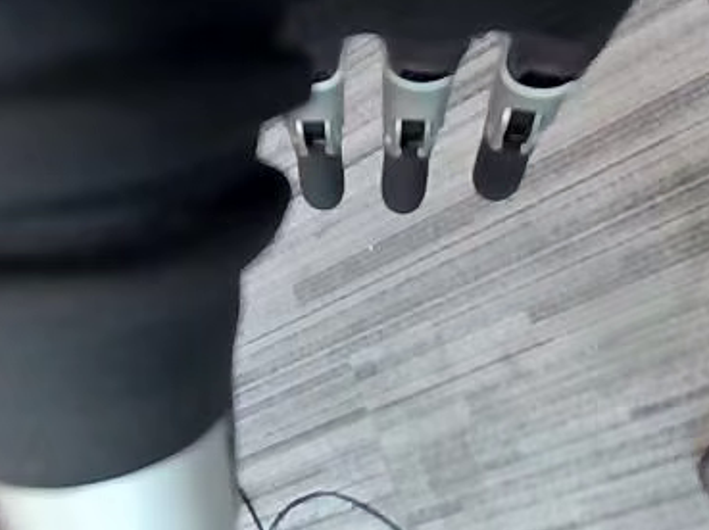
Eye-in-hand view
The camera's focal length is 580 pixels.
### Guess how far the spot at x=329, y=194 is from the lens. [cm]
approximately 16.6 cm

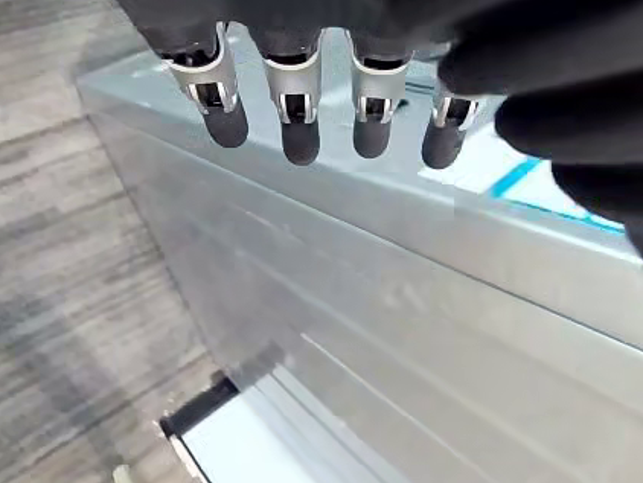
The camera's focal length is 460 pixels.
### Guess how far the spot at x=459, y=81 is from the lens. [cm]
approximately 6.2 cm

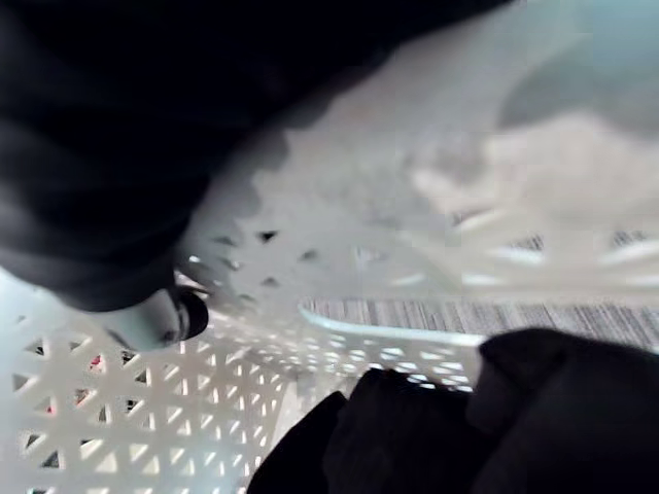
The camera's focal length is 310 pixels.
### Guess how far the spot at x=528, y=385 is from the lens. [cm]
approximately 6.0 cm

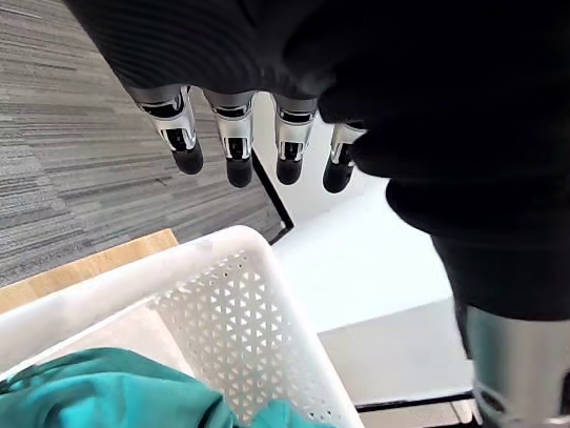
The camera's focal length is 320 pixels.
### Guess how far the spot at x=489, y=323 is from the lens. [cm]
approximately 6.8 cm

